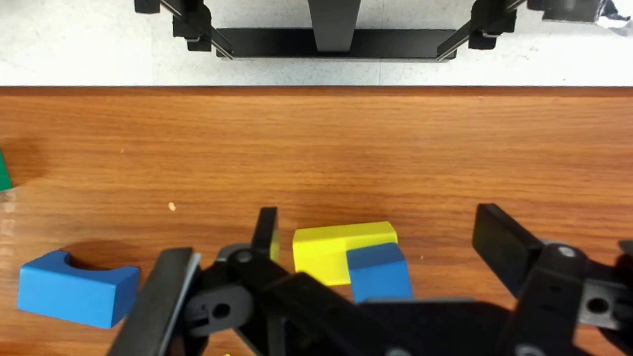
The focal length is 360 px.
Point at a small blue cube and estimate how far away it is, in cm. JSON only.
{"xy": [380, 276], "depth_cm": 18.0}
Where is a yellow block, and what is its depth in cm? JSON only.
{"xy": [321, 249], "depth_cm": 21.0}
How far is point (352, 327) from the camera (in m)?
0.076
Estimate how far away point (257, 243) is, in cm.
12.5
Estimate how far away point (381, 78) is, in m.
0.932
